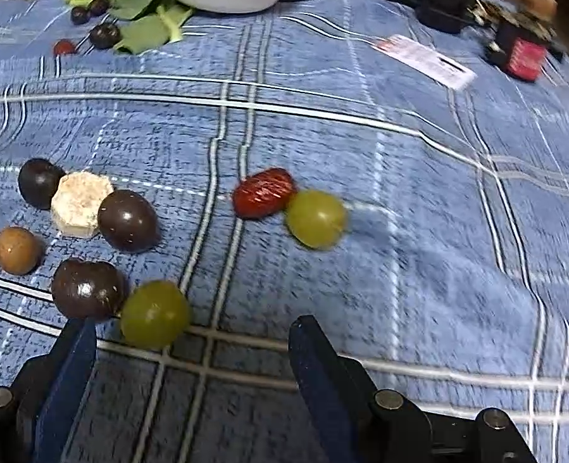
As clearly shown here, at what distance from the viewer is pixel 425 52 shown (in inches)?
12.10

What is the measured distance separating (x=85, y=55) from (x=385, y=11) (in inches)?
12.01

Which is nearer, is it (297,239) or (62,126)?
(297,239)

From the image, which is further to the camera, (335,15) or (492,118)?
(335,15)

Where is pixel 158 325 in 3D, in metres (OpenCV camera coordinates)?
(-0.042, 0.033, 0.125)

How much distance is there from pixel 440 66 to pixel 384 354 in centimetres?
25.6

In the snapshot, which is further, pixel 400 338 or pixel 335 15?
pixel 335 15

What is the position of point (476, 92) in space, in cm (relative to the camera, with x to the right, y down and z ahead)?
(16.3, -10.7, 27.5)

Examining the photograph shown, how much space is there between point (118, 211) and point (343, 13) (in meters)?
0.31

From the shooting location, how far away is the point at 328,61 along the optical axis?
27.4 cm

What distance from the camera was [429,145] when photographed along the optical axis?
208 mm

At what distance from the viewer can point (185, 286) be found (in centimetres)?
15.3

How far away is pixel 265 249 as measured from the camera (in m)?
0.17

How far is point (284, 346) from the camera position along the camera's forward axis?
143 mm

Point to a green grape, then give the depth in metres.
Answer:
(156, 313), 0.126 metres

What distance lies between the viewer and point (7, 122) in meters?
0.21

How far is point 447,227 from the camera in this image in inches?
7.37

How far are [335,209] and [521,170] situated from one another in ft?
0.50
